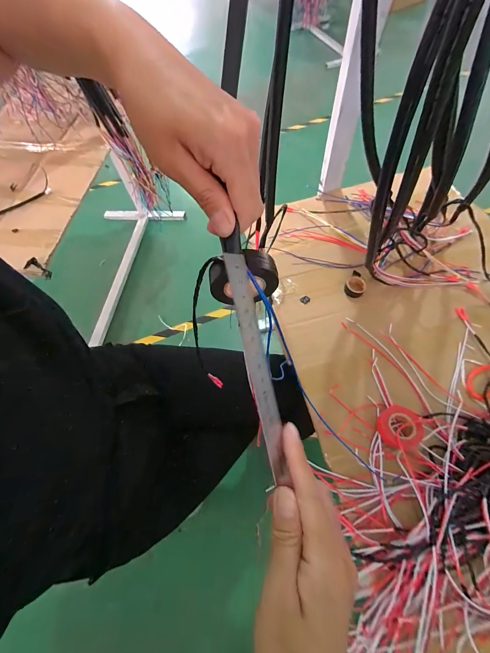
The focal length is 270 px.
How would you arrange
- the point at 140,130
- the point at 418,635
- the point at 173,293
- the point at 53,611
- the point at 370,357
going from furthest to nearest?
the point at 173,293 > the point at 53,611 > the point at 370,357 > the point at 418,635 > the point at 140,130

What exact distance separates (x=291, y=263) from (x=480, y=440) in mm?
414

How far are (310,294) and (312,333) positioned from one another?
0.082 meters

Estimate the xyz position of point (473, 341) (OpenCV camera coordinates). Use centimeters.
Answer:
(38.0, 2.5, 44.4)

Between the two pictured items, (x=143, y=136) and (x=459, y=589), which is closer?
(x=143, y=136)

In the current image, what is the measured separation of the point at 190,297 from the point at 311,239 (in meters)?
0.847

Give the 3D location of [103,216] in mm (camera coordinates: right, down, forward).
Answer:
(-814, -631, 1536)

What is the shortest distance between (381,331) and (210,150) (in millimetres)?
419

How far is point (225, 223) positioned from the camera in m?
0.184

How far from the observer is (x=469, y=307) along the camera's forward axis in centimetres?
47.1

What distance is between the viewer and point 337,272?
529mm

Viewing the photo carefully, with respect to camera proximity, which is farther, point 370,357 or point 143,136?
point 370,357

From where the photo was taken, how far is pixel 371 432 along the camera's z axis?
0.401 metres

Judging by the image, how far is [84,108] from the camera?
911 mm

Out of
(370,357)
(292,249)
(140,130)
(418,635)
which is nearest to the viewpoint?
(140,130)

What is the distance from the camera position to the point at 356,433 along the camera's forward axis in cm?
40.3

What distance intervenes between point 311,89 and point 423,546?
245.0cm

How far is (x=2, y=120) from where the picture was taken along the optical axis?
2.782ft

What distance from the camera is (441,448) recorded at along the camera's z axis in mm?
391

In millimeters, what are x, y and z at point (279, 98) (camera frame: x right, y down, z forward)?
(44, -287, 336)

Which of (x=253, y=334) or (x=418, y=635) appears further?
(x=418, y=635)

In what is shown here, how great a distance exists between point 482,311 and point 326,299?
0.262 meters

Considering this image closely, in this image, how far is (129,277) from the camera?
1.347 metres
